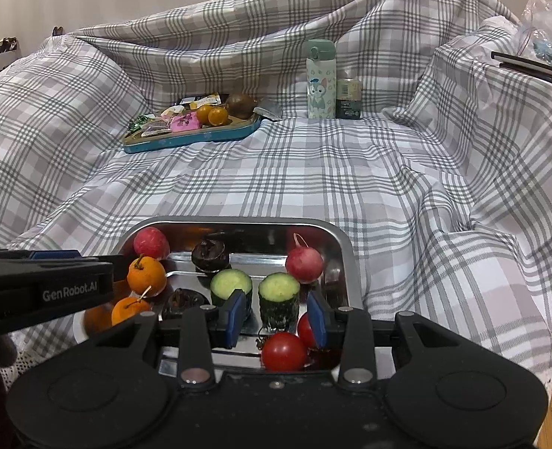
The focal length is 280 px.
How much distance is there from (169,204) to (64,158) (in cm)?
31.8

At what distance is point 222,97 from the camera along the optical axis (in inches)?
24.96

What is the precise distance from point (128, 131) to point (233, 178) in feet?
1.258

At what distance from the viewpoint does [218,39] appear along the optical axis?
1.850ft

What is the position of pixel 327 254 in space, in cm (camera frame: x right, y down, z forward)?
(5.2, 3.0, 27.5)

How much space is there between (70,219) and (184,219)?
16.5 cm

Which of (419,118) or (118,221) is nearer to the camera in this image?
(118,221)

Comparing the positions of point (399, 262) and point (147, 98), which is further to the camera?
point (147, 98)

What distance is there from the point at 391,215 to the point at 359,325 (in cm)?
24.9

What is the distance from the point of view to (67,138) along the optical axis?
17.05 inches

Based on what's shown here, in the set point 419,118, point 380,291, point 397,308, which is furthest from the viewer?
point 419,118

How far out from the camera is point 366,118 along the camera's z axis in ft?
1.879

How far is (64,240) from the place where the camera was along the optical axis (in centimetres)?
26.9

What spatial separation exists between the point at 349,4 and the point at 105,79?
601 millimetres

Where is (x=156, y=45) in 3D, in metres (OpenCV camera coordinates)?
(-0.315, -0.472, 0.573)

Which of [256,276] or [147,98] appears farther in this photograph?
[147,98]

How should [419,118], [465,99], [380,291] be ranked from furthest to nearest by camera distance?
[419,118] → [465,99] → [380,291]

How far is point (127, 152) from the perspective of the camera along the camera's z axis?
0.527m

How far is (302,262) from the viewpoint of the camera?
9.80 inches

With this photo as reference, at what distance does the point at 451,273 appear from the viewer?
0.517ft

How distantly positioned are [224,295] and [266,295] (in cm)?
3.5

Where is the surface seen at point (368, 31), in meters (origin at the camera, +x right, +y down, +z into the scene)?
(0.196, -0.413, 0.464)

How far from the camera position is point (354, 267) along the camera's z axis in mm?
239
